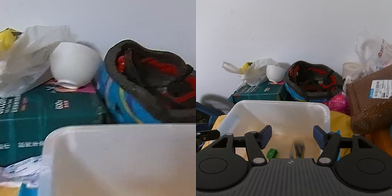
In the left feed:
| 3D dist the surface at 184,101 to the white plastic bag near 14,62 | 357 mm. |
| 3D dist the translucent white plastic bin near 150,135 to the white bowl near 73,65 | 230 mm. |
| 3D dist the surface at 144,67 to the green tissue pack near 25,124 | 291 mm. |
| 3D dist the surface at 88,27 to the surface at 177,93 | 243 mm. |
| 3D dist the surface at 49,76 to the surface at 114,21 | 177 mm. |
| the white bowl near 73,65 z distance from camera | 484 mm. |
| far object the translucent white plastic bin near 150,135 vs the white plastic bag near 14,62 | The white plastic bag. |
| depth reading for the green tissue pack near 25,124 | 430 mm. |
